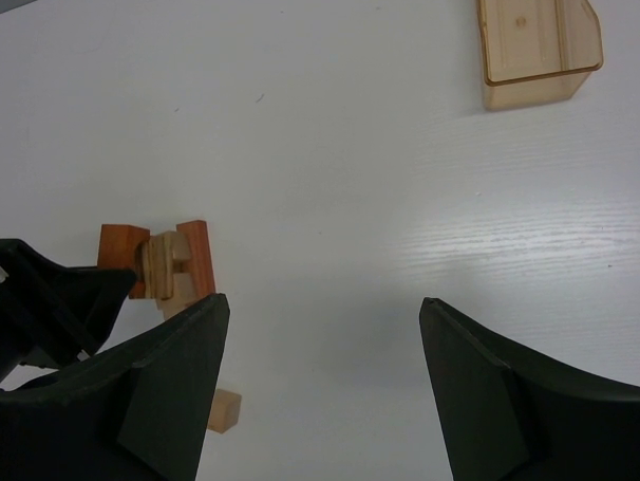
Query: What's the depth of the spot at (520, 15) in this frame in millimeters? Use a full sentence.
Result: The picture puts the spot at (520, 15) at a depth of 365 millimeters.
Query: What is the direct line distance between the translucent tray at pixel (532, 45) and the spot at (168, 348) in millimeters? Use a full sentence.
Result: The distance from the translucent tray at pixel (532, 45) to the spot at (168, 348) is 398 millimeters.
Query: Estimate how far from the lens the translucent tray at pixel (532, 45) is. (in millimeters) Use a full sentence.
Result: Along the camera's viewing axis, the translucent tray at pixel (532, 45) is 361 millimeters out.
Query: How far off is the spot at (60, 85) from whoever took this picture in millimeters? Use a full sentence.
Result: The spot at (60, 85) is at a depth of 538 millimeters.
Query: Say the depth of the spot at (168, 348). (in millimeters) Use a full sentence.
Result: The spot at (168, 348) is at a depth of 94 millimeters.
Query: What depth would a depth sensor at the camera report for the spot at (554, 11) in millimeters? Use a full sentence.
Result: In camera coordinates, the spot at (554, 11) has a depth of 356 millimeters.
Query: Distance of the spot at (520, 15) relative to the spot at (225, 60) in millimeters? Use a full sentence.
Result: The distance of the spot at (225, 60) from the spot at (520, 15) is about 299 millimeters.
